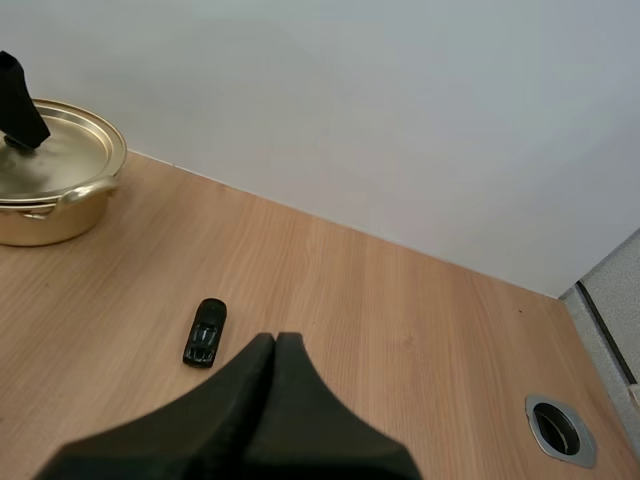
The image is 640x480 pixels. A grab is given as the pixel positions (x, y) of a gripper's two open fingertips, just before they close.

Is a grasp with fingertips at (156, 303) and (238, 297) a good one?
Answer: No

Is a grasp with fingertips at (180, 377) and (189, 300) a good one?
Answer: No

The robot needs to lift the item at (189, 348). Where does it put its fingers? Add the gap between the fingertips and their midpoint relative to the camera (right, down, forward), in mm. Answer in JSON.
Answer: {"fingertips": [[178, 331], [230, 342]], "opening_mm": 49, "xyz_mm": [-110, 87, 362]}

